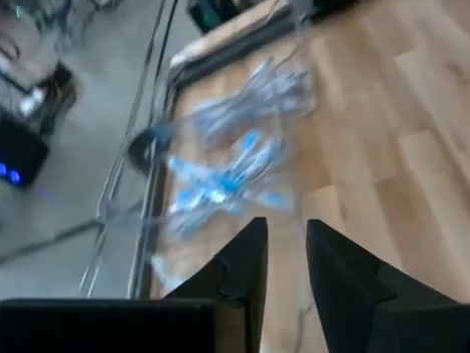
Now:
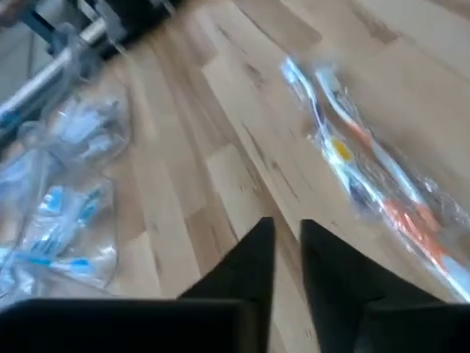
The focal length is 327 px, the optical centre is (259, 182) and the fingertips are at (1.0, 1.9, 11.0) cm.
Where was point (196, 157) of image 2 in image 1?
[388, 135]
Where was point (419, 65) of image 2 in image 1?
out of view
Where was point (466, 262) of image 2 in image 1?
out of view
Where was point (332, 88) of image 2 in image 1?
out of view
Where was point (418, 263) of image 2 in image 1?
out of view
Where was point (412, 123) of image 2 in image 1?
out of view
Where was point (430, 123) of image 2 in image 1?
out of view
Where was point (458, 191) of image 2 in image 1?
out of view
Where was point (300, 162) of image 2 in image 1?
out of view
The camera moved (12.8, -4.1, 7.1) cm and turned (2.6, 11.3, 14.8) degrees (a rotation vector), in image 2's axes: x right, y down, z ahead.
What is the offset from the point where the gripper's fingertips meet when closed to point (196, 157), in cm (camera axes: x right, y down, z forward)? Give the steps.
Same point in image 1: (388, 135)
Lens distortion: small
Corrected for the turn = (388, 135) rotated by (-2.6, -11.3, -14.8) degrees = (305, 130)
Disparity in x = 305 - 196 = 109 px
Pixels from centre = 305 - 259 = 46 px
Depth = (focal length * move right - pixels from centre * move ahead) / disparity = (327 * 12.8 - 46 * 7.1) / 109 = (4185.6 - 326.6) / 109 = 3859 / 109 = 35.4 cm
Right of the camera = (x - centre x) * depth / focal length = (196 - 259) * 35.4 / 327 = -6.8 cm
Down from the camera = (y - centre y) * depth / focal length = (157 - 182) * 35.4 / 327 = -2.7 cm
Offset = (right, down, depth) - fingertips = (-6.8, -2.7, 35.4) - (1.0, 1.9, 11.0) = (-7.8, -4.6, 24.4) cm
Would closing now pinch that exact spot? no
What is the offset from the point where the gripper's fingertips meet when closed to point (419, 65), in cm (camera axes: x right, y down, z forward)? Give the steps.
Same point in image 1: out of view, so can't triangulate
Estimated depth: about 27.8 cm
Right of the camera: about 13.7 cm
Down from the camera: about -10.1 cm
Offset = (right, down, depth) - fingertips = (13.7, -10.1, 27.8) - (1.0, 1.9, 11.0) = (12.7, -12.0, 16.8) cm
Would closing now pinch that exact spot? no
